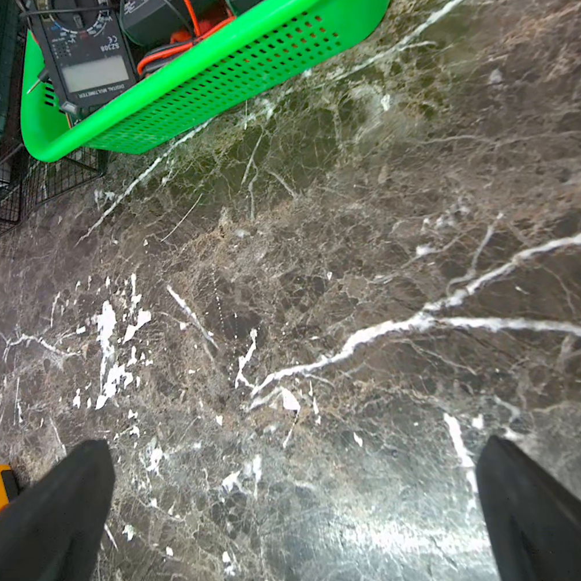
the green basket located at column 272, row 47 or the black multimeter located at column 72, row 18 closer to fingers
the green basket

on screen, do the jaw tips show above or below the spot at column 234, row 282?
below

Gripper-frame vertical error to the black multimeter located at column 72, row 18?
up 0.098 m

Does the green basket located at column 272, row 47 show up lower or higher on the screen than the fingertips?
higher

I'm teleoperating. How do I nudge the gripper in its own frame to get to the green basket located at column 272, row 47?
left 0.016 m / up 0.081 m / forward 0.223 m

